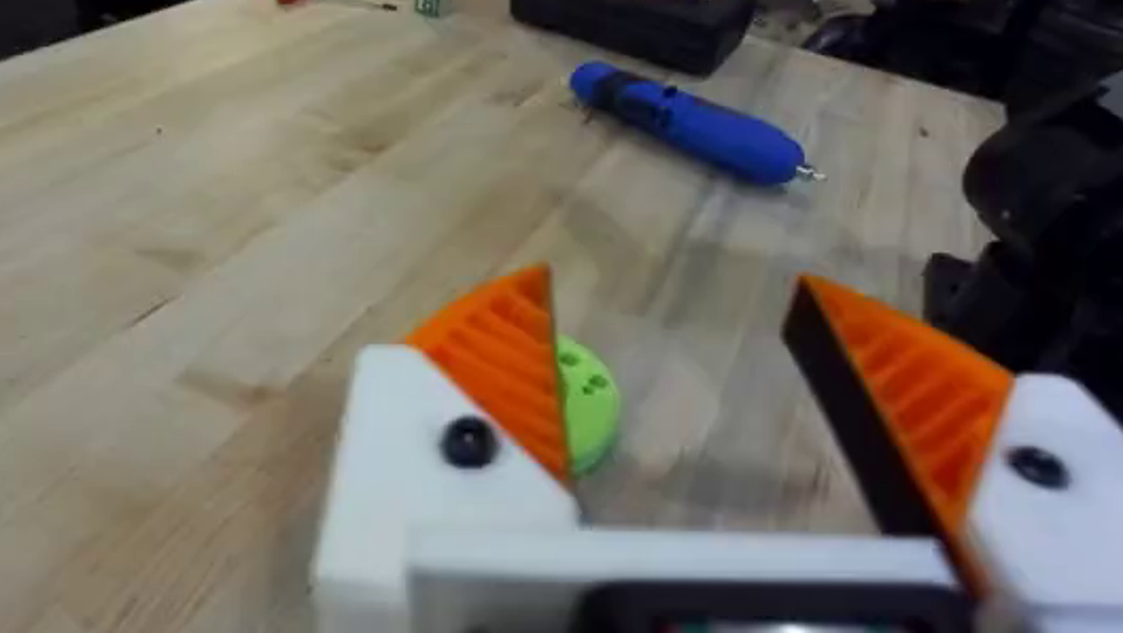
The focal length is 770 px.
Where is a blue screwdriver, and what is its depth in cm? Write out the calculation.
Location: (699, 126)
Edges: (573, 72), (823, 179)
Size in pixels = sqrt((823 - 573)^2 + (179 - 72)^2) = 272 px
Physical size: about 22.4 cm
Depth = focal length * physical size / size in pixels = 770 * 22.4 / 272 = 63.4 cm
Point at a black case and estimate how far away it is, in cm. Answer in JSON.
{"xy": [676, 28], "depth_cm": 75.4}
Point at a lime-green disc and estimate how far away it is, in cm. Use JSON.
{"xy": [586, 377], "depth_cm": 37.5}
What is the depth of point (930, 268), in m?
0.523
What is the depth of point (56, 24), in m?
2.748
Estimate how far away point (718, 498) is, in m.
0.356
